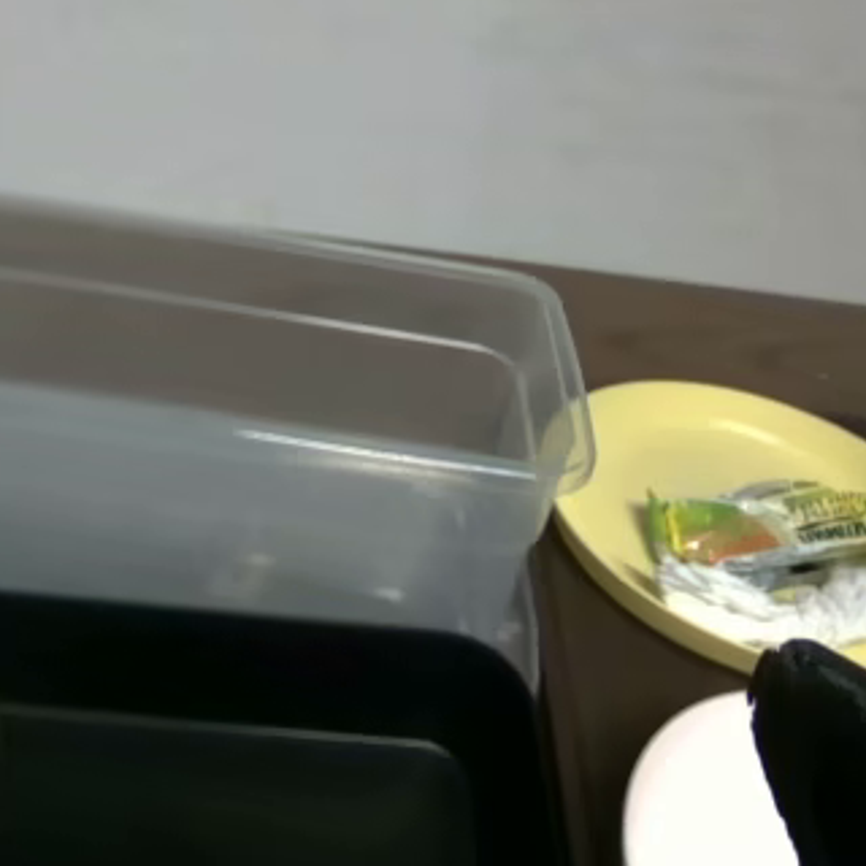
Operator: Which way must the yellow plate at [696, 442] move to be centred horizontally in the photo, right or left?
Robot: left
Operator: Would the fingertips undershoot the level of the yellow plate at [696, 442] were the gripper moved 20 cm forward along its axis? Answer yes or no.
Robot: yes
